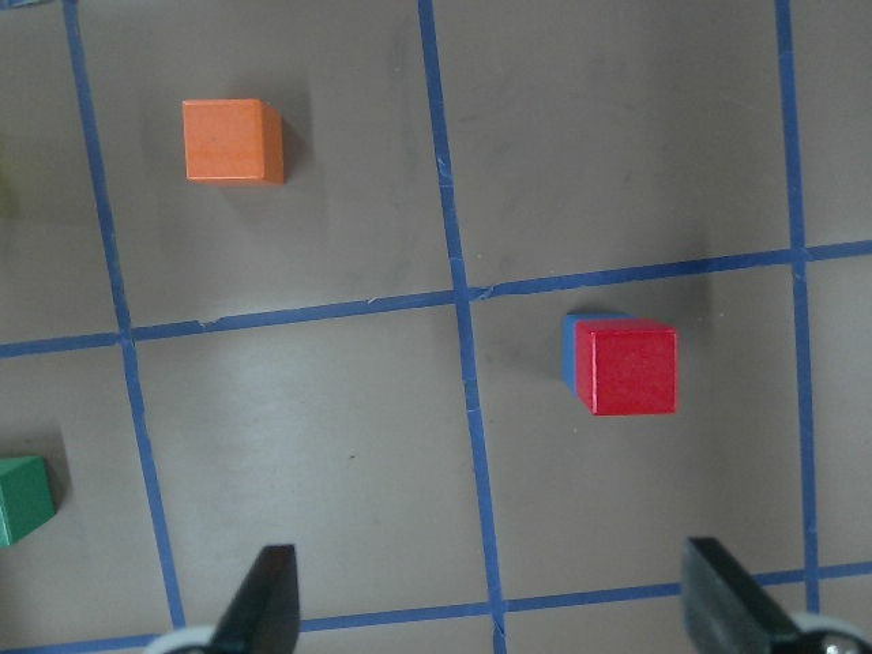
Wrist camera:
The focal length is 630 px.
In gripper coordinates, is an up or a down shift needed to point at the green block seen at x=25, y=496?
down

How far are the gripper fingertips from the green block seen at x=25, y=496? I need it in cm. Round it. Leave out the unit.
43

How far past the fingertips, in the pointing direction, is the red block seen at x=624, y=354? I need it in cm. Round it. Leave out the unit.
20

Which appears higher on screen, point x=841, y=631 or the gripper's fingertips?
the gripper's fingertips

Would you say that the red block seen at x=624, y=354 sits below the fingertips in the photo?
no

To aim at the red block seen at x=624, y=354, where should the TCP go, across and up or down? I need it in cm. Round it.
right 9, up 2

